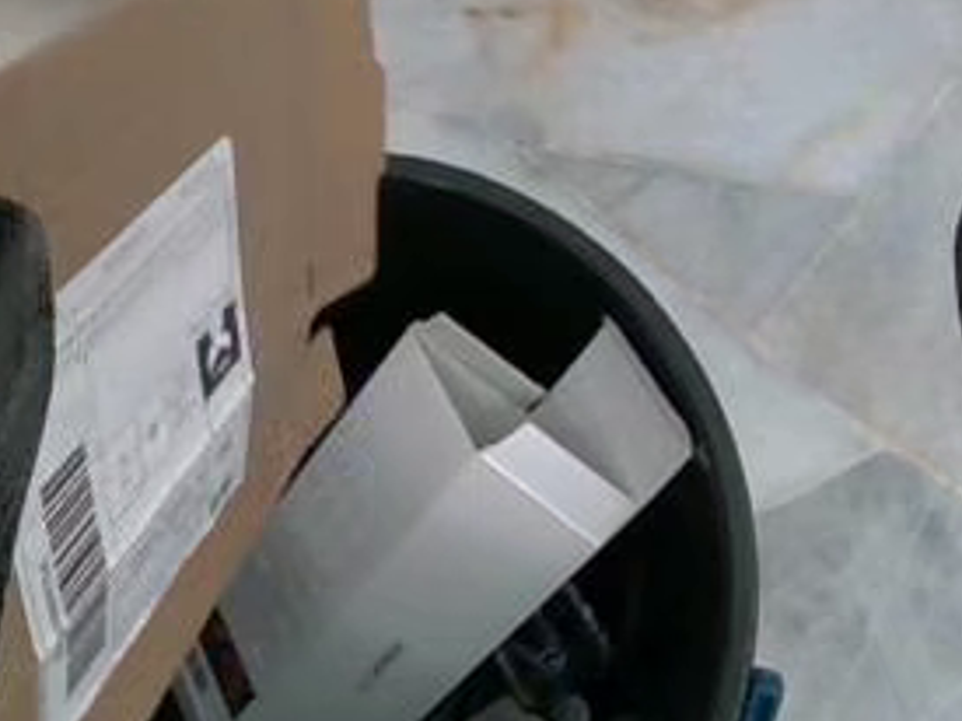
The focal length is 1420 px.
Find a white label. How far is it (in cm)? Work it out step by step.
Location: (131, 428)
Opposite edges: (103, 682), (187, 168)
Span in pixels = sqrt((187 - 103)^2 + (682 - 168)^2) = 521 px
Real span: about 11.2 cm
Distance from the camera = focal length * real span / span in pixels = 1420 * 11.2 / 521 = 30.5 cm
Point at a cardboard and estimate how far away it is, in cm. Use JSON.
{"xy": [204, 106], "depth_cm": 29.9}
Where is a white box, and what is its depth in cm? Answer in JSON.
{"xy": [432, 547], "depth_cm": 52.6}
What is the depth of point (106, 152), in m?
0.258
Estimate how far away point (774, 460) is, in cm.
72.5
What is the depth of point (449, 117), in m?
0.836
